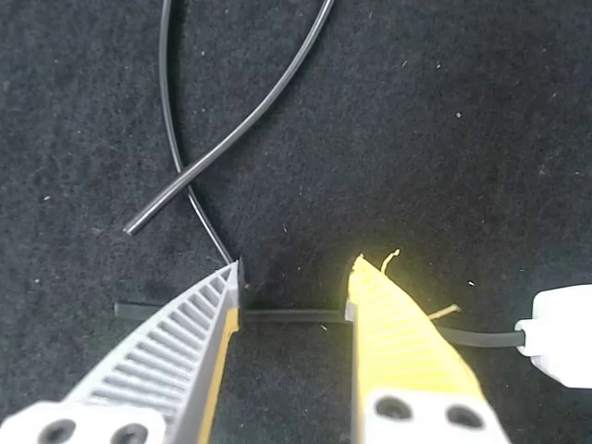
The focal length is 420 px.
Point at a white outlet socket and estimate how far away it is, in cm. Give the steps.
Position in the image: (564, 338)
Opposite edges: (553, 289), (553, 378)
Size in pixels = 378 - 289 = 89 px
Actual size ≈ 2.9 cm
Depth = focal length * actual size / size in pixels = 420 * 2.9 / 89 = 13.7 cm
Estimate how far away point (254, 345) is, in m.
0.14
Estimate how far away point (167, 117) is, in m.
0.14
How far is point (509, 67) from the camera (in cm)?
14.3
